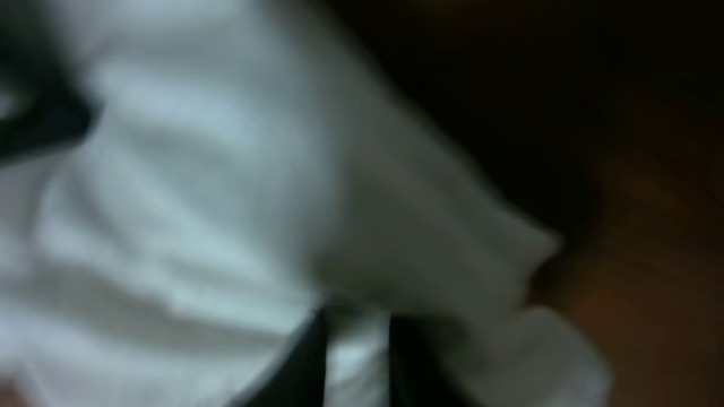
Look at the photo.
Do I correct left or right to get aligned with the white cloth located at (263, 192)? left
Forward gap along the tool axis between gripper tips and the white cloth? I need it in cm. 4.0
